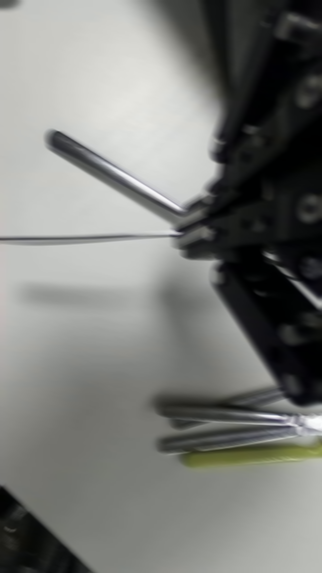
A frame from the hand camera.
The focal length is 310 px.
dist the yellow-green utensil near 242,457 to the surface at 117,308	158 mm
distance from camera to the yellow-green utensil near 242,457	249 mm
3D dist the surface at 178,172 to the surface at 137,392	171 mm
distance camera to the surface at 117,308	231 mm
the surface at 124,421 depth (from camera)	237 mm
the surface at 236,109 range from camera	108 mm
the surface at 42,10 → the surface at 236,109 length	196 mm
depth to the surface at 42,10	210 mm
